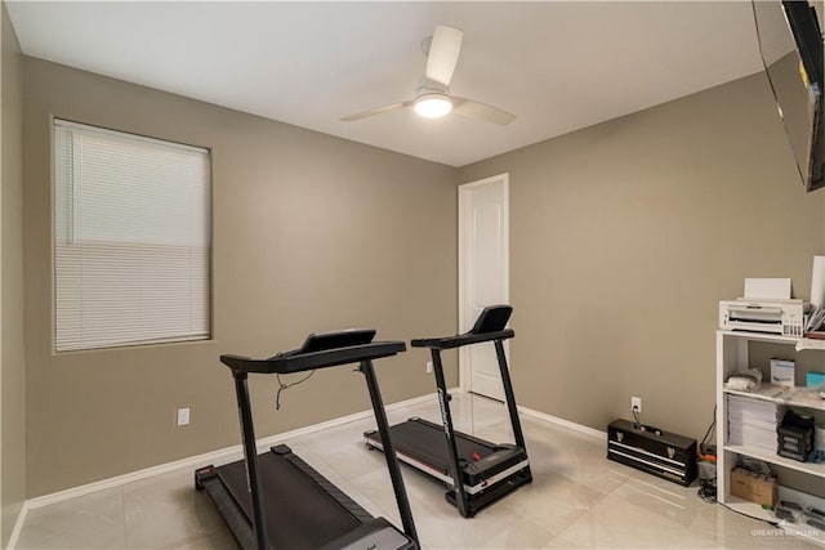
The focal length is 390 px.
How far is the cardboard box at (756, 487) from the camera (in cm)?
232.6
